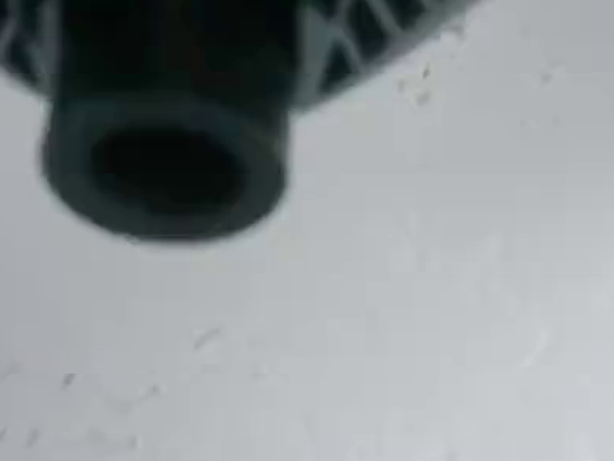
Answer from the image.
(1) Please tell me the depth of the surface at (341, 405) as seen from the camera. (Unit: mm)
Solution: 258
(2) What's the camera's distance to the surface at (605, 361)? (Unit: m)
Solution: 0.263
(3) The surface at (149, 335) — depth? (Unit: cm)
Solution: 25.9
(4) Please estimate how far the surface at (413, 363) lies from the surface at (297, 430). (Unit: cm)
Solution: 4.8
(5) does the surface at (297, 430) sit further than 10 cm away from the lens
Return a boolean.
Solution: True
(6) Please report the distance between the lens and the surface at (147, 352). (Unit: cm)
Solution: 25.8
